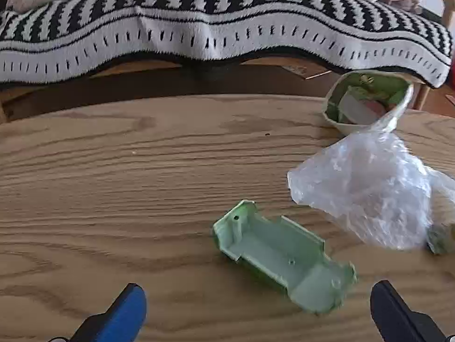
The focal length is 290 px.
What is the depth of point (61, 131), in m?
0.23
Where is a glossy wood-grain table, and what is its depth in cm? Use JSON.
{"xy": [67, 206], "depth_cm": 18.0}
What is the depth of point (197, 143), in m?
0.23
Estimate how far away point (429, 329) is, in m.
0.07
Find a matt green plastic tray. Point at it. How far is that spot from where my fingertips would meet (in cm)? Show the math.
Where the fingertips would meet: at (254, 279), depth ~ 13.1 cm
Matt green plastic tray: at (285, 264), depth ~ 14.9 cm
Forward = object depth - fingertip depth = 14.9 - 13.1 = 1.8 cm
Right of the fingertips ~ 1.6 cm
Down from the fingertips ~ -0.3 cm
Distance = sqrt(forward**2 + right**2 + down**2) = sqrt(1.8**2 + 1.6**2 + (-0.3)**2) = 2.4 cm
